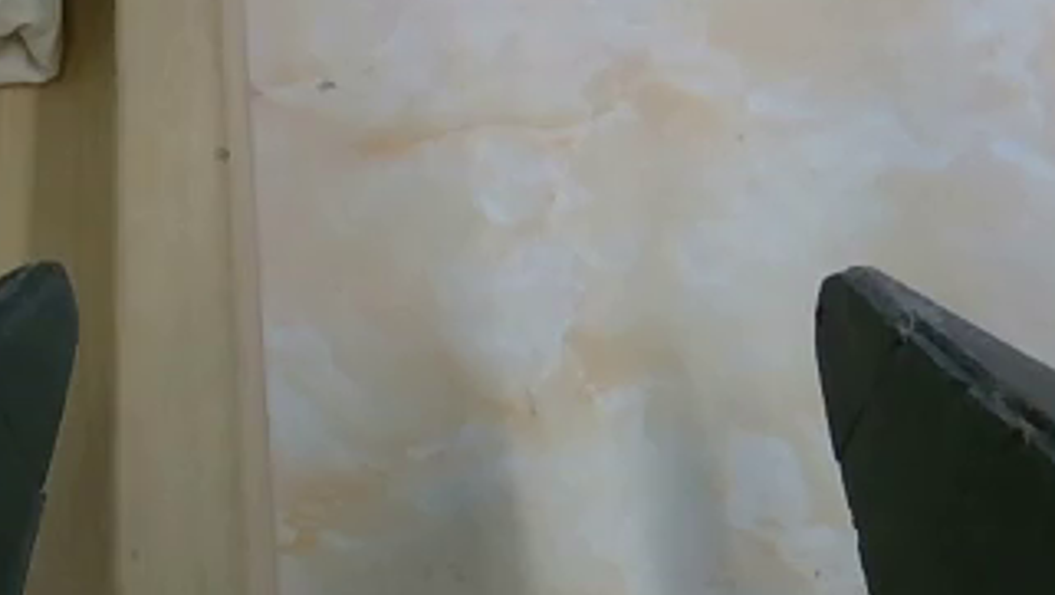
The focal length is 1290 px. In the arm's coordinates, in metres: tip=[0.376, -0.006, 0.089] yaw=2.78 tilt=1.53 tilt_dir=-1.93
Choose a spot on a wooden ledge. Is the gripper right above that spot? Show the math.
Wooden ledge: pixel (175, 333)
Where the gripper would land: (450, 529)
Offset right in the image: about -0.035 m
Offset up in the image: about 0.006 m
Image right, in the arm's axes = (cos(yaw), sin(yaw)) = (cos(2.78), sin(2.78)) = (-0.935, 0.354)
Image up, in the arm's axes = (-sin(yaw), cos(yaw)) = (-0.354, -0.935)
Move = offset right * image right + offset up * image up = -0.035 * (-0.935, 0.354) + 0.006 * (-0.354, -0.935) = (0.031, -0.018) m
New position = tip + move = (0.376, -0.006) + (0.031, -0.018) = (0.407, -0.024) m
Distance to move = sqrt(0.031^2 + (-0.018)^2) = 0.036 m
Lined up (within 0.02 m)? 0.036 >= 0.02, so no
